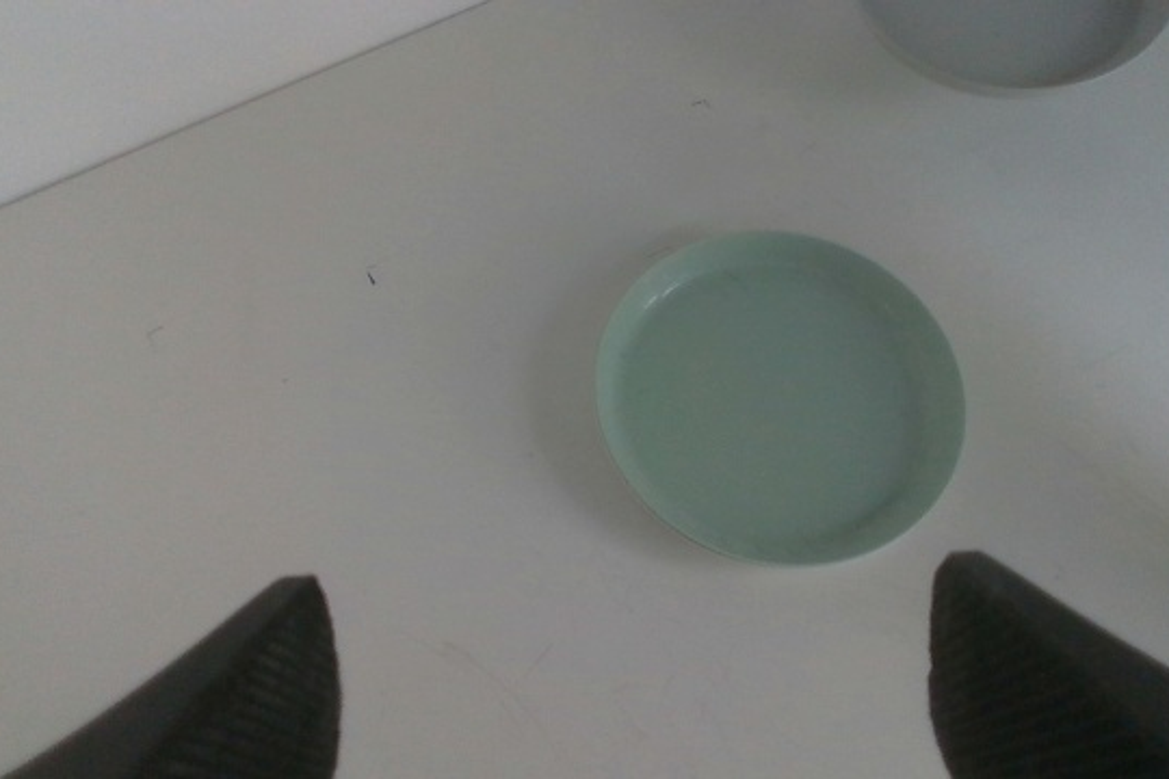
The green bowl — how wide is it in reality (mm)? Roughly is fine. 188 mm
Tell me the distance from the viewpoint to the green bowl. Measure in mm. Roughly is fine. 528 mm
